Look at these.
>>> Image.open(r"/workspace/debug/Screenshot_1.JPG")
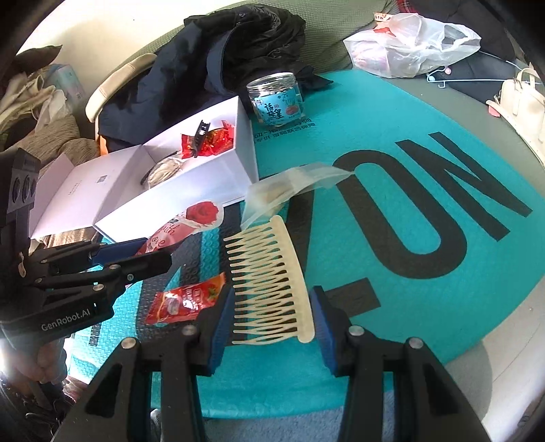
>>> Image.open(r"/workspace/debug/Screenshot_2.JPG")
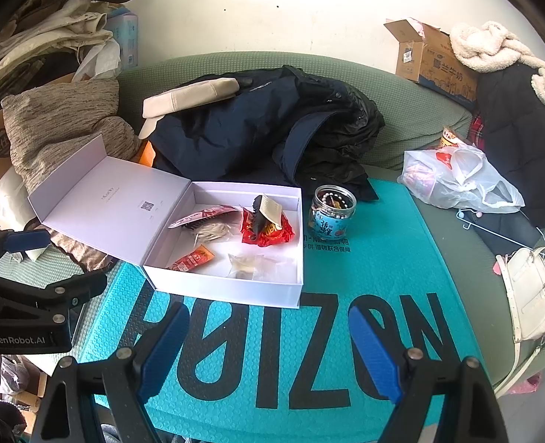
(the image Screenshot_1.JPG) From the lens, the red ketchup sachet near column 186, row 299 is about 16 centimetres away.
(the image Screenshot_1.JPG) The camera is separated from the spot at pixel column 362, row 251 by 15 centimetres.
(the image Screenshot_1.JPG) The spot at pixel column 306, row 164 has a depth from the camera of 23 centimetres.
